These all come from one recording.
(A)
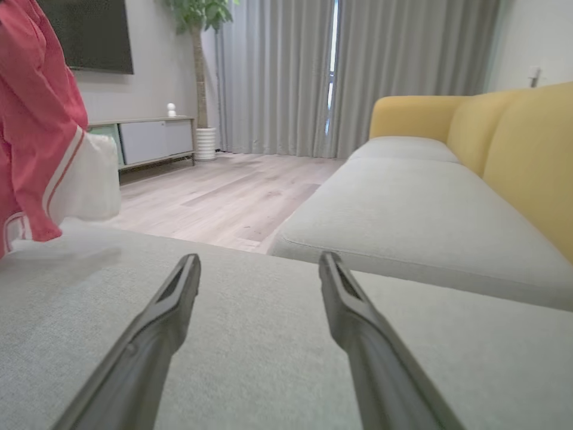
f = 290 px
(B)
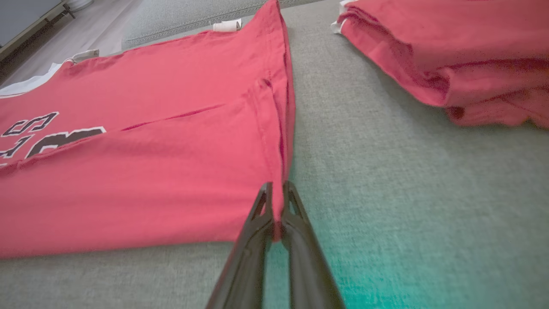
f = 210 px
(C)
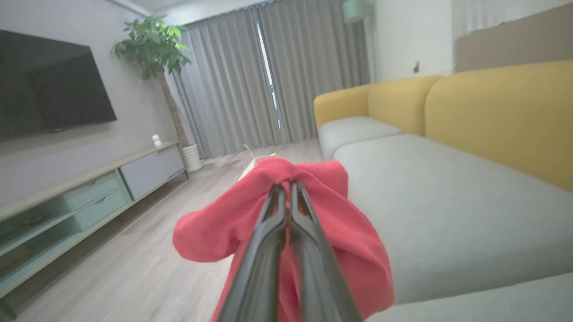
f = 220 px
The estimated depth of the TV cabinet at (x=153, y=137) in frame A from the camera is 2.51 m.
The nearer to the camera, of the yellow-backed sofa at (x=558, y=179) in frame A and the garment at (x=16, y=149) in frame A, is the garment.
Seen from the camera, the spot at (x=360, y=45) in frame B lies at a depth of 0.16 m.
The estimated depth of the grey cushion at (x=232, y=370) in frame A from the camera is 0.22 m.
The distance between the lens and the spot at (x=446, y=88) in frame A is 3.16 m.
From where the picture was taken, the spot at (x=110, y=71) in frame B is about 0.22 m away.
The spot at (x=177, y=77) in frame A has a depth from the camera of 3.22 m.
